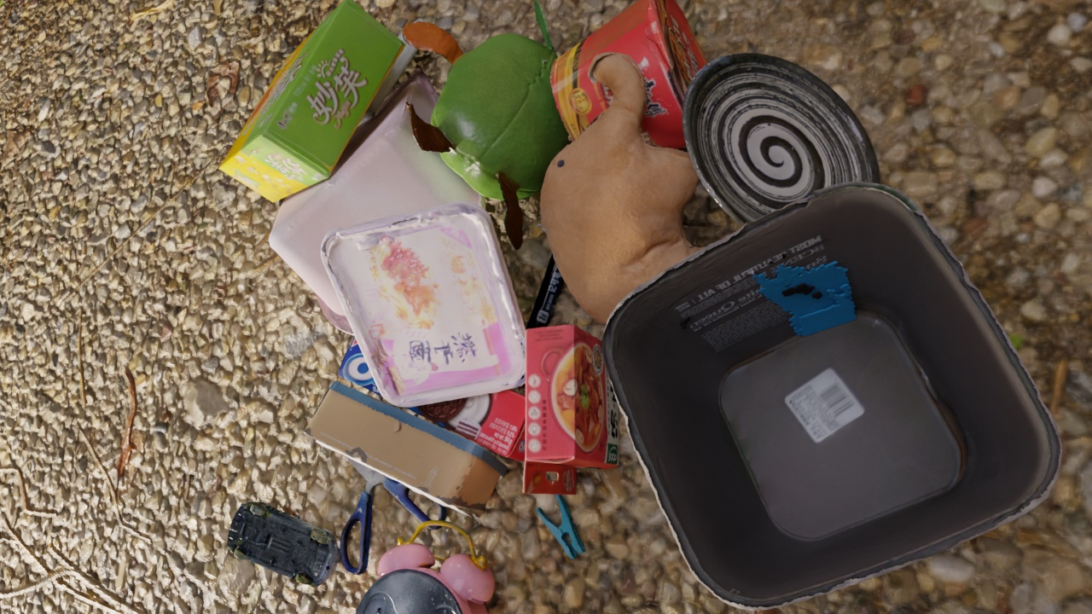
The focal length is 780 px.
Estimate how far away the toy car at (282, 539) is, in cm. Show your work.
Edges: (231, 521), (335, 565)
True span ≈ 11.2 cm
Span in pixels = √((335 − 231)² + (565 − 521)²) = 113 px
Depth = focal length × true span / span in pixels = 780 × 11.2 / 113 = 77.3 cm
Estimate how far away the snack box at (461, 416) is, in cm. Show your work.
Edges: (344, 355), (524, 431)
True span ≈ 18.0 cm
Span in pixels = √((524 − 344)² + (431 − 355)²) = 195 px
Depth = focal length × true span / span in pixels = 780 × 18.0 / 195 = 72.0 cm
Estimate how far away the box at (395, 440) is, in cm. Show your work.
Edges: (319, 404), (494, 492)
True span ≈ 17.5 cm
Span in pixels = √((494 − 319)² + (492 − 404)²) = 196 px
Depth = focal length × true span / span in pixels = 780 × 17.5 / 196 = 69.6 cm
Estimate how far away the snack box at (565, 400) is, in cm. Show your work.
Edges: (572, 324), (569, 495)
True span ≈ 13.9 cm
Span in pixels = √((572 − 569)² + (495 − 324)²) = 171 px
Depth = focal length × true span / span in pixels = 780 × 13.9 / 171 = 63.4 cm
